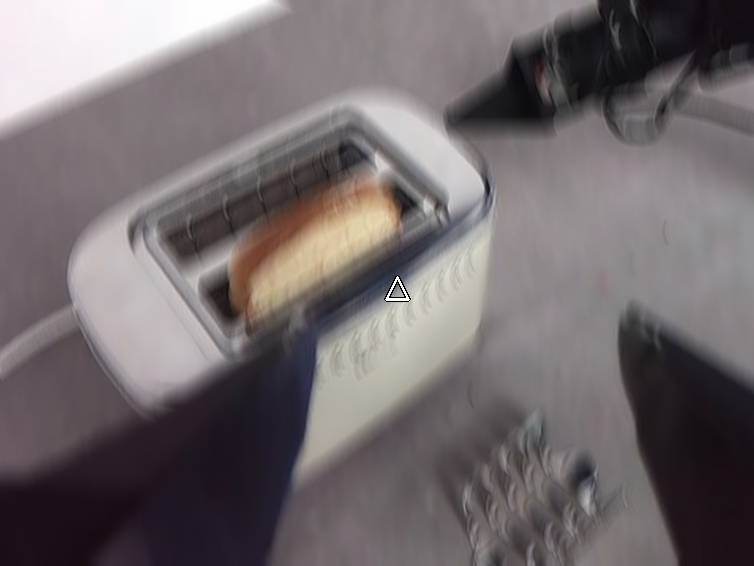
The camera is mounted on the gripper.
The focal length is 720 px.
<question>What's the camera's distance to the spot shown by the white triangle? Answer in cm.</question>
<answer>About 42.4cm.</answer>
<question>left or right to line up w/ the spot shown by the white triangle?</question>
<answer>Left.</answer>
